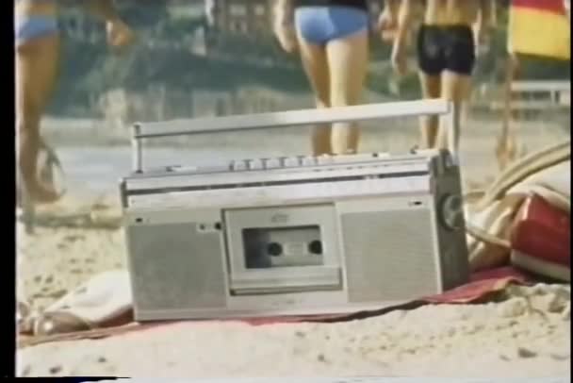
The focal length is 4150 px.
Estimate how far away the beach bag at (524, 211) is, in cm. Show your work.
Edge pixels: (567, 140), (566, 281)
Physical span ≈ 15.1 cm
Span in the image = sqrt((567 - 566)^2 + (281 - 140)^2) = 141 px
Depth = focal length * physical span / span in the image = 4150 * 15.1 / 141 = 444.4 cm
